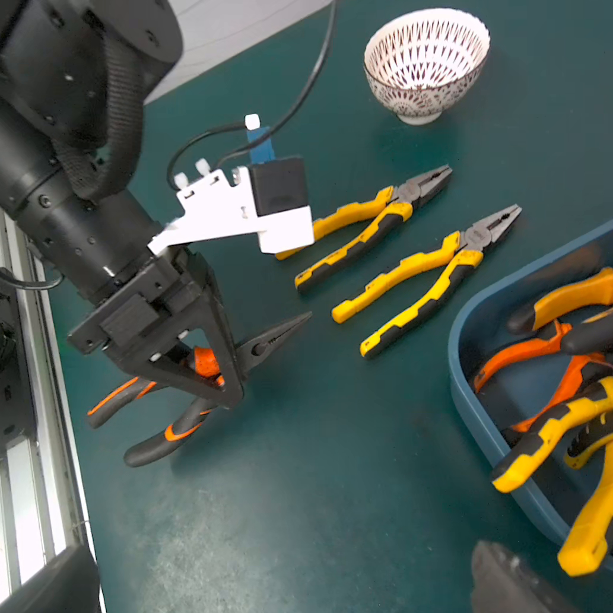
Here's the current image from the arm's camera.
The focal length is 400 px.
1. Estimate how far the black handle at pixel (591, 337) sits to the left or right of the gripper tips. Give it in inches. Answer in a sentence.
The sideways correction needed to align the end effector with the black handle at pixel (591, 337) is 7.6 inches to the right.
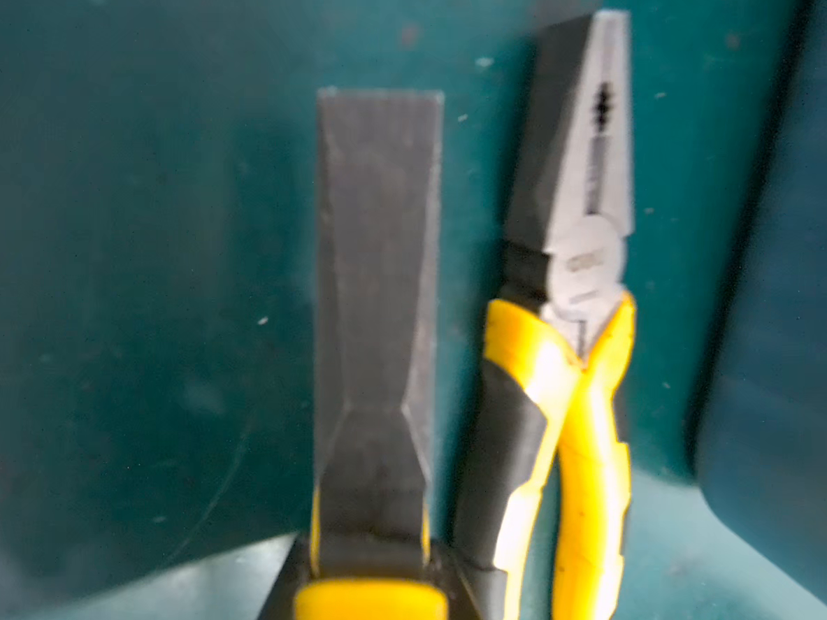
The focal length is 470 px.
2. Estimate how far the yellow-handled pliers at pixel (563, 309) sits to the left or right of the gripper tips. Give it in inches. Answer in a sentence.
The sideways correction needed to align the end effector with the yellow-handled pliers at pixel (563, 309) is 1.5 inches to the right.
